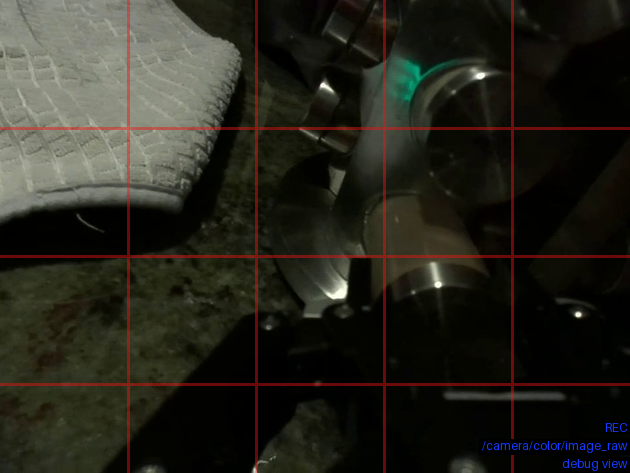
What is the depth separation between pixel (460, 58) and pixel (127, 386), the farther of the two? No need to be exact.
3 centimeters

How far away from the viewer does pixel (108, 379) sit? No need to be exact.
19 centimeters

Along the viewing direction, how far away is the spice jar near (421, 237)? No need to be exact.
16 centimeters

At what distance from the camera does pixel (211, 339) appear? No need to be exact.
22 centimeters

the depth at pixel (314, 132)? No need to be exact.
26 centimeters

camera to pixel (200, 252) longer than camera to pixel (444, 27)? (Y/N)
Y

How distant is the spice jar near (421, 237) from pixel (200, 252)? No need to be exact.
14 centimeters

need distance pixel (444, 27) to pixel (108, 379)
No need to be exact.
18 centimeters

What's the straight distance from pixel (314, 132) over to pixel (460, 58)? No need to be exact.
11 centimeters

